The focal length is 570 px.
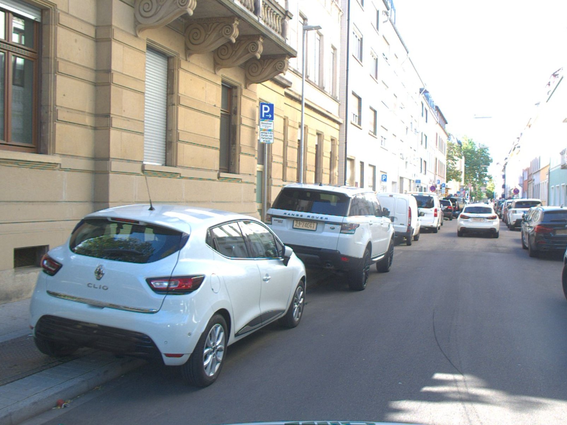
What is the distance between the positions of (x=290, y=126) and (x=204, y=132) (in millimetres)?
7813

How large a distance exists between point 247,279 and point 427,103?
59.8 metres

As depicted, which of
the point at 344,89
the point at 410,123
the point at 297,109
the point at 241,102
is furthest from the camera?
the point at 410,123

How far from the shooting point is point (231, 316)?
5319 millimetres

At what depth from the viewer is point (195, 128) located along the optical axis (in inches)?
467

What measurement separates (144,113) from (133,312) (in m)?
6.11

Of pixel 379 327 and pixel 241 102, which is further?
pixel 241 102

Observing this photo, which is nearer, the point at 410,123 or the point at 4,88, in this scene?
the point at 4,88

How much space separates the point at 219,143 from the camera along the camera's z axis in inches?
508

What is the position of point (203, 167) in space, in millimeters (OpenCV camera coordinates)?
(-1700, -923, 12285)

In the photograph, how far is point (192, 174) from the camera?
1178cm

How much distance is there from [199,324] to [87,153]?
5424 millimetres

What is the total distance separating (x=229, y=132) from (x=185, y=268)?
9544 millimetres

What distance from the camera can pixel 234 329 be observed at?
5413 millimetres

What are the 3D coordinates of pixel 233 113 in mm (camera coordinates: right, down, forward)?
(-1227, -2325, 14064)

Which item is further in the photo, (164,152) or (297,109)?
(297,109)

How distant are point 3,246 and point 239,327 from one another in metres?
3.78

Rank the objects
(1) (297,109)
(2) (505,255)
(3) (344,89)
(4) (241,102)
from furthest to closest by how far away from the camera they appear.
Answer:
1. (3) (344,89)
2. (1) (297,109)
3. (2) (505,255)
4. (4) (241,102)

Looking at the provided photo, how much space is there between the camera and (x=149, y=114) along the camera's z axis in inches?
420

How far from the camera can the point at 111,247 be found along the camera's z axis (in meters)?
4.86

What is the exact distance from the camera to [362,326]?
744 centimetres

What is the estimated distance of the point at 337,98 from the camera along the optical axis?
84.1ft

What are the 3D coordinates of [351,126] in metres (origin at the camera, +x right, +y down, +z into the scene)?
(3.27, -3.96, 27.47)
